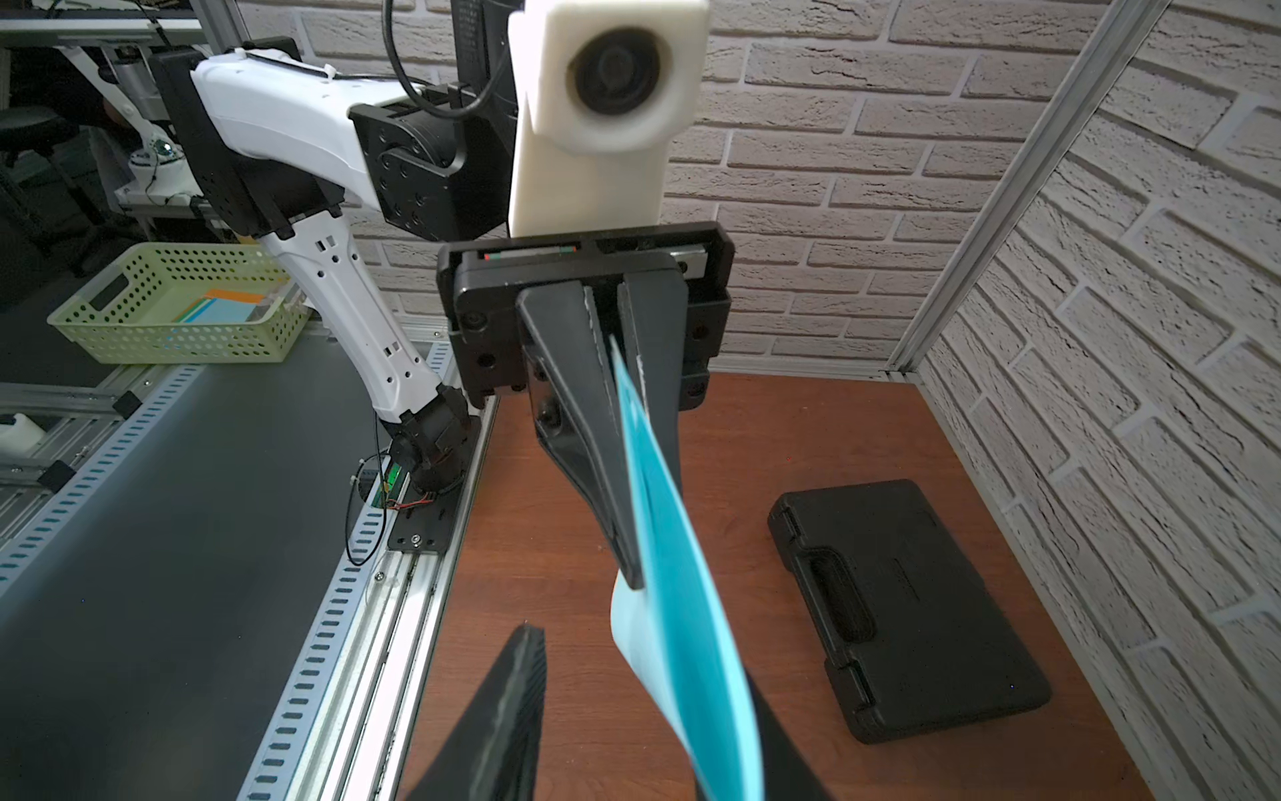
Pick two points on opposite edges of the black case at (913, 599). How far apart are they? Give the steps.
True size ≈ 18.9 cm
Opposite edges: (820, 636), (978, 574)
Size in pixels = sqrt((978 - 820)^2 + (636 - 574)^2) = 170 px
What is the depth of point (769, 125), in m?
0.598
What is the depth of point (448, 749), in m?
0.064
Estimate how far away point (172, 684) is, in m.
0.446
